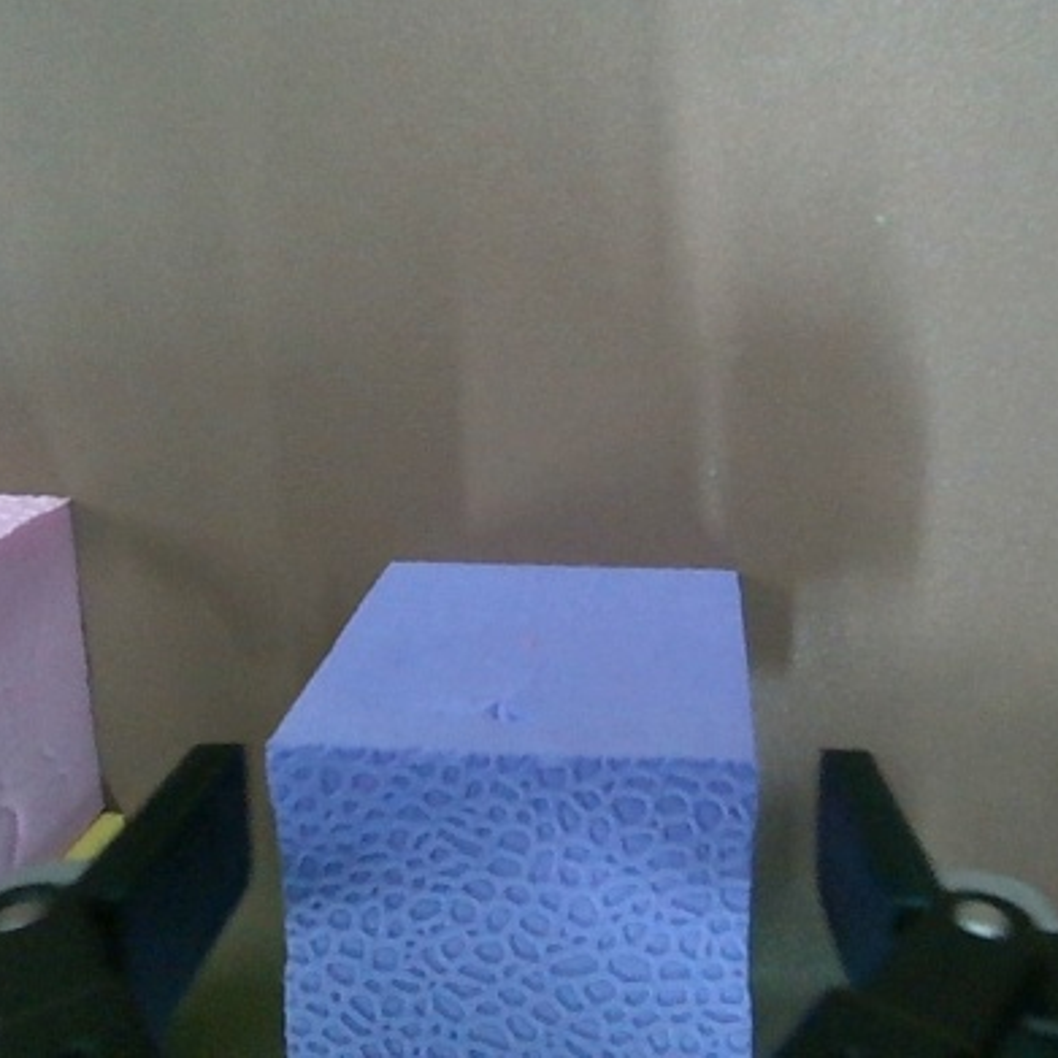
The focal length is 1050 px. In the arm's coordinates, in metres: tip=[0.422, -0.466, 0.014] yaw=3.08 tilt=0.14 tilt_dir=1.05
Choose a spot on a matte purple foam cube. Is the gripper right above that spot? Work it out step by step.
Matte purple foam cube: pixel (515, 845)
Going straight down, the gripper lands at: (532, 816)
Gap right in the picture ≈ 0.004 m
Gap up in the picture ≈ 0.021 m (measured parallel to the ground, though from here the point appears below the landing spot)
Picture right, in the arm's axes = (cos(yaw), sin(yaw)) = (cos(3.08), sin(3.08)) = (-0.998, 0.062)
Picture up, in the arm's axes = (-sin(yaw), cos(yaw)) = (-0.062, -0.998)
Move = gap right × picture right + gap up × picture up = 0.004 × (-0.998, 0.062) + 0.021 × (-0.062, -0.998) = (-0.005, -0.021) m
Goal = tip + move = (0.422, -0.466) + (-0.005, -0.021) = (0.417, -0.487) m
Length of the move = √((-0.005)² + (-0.021)²) = 0.022 m
Lined up (within 0.02 m)? 0.022 ≥ 0.02, so no
